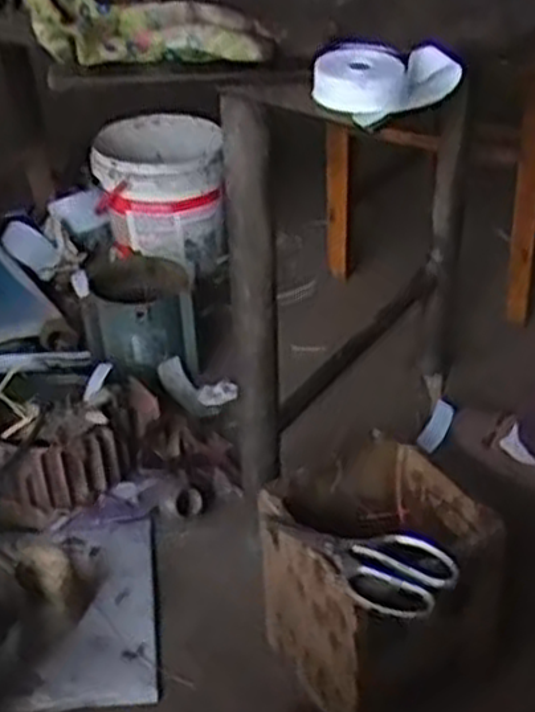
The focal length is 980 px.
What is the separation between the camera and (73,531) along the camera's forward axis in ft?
4.313

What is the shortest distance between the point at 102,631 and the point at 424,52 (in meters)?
0.760

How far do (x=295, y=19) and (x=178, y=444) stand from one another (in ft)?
1.981

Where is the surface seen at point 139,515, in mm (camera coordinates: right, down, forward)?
(-172, 217, 1338)

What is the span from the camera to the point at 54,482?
1.342 metres

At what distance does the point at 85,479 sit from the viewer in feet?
4.449

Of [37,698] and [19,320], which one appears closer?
[37,698]

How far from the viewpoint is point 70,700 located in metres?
1.091

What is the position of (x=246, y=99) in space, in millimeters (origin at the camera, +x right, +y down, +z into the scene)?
(-17, -226, 885)

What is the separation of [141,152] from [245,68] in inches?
49.22

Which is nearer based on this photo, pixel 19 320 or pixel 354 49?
pixel 354 49

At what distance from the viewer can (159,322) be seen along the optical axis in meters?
1.589

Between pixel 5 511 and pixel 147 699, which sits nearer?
pixel 147 699

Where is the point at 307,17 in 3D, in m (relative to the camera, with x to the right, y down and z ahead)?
(0.048, -0.391, 1.156)

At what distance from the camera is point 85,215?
2125mm

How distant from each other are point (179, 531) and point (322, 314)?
2.374 feet

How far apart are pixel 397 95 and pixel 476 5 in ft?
1.123

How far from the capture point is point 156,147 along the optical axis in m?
2.077

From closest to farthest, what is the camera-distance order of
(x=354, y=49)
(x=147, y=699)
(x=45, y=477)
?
1. (x=354, y=49)
2. (x=147, y=699)
3. (x=45, y=477)

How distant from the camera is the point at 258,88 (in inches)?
33.92

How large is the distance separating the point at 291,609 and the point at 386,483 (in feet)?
0.594

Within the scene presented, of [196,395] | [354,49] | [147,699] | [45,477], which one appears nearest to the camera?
[354,49]

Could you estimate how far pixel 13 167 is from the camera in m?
2.075
